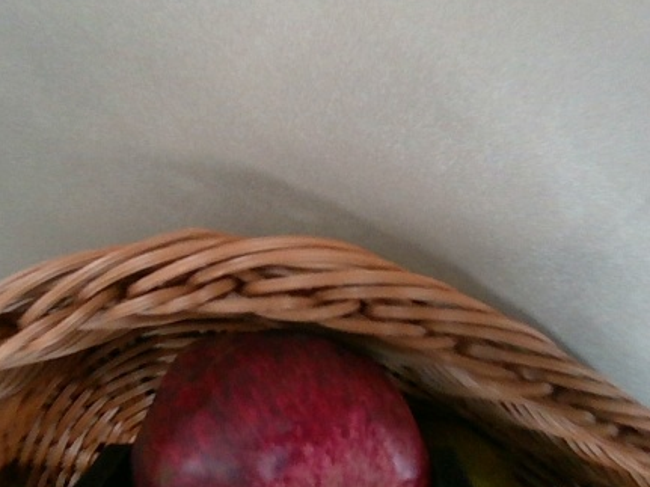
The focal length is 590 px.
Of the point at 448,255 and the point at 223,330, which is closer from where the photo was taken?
the point at 223,330

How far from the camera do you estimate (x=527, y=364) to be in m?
0.141

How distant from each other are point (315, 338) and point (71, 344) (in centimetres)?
6.0

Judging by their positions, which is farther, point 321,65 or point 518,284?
point 518,284

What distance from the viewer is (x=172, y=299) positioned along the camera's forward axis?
0.126m

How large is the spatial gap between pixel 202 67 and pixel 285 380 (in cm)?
10.1

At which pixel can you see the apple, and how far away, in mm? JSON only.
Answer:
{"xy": [281, 480], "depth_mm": 117}

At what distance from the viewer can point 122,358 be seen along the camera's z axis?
184mm

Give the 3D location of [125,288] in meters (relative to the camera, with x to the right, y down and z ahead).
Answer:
(-0.044, 0.010, 0.127)

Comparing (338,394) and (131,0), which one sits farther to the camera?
(131,0)

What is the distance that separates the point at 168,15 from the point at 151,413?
0.372 feet

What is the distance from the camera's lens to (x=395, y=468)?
12.8 centimetres

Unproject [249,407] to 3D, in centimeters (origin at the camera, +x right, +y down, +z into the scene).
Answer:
(-1.6, 3.5, 12.3)

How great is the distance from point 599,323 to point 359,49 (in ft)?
0.418

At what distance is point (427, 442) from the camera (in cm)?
18.4

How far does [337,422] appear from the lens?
0.408 ft

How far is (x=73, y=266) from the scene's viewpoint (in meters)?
0.124

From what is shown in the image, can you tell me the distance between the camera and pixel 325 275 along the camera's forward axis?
0.420 feet
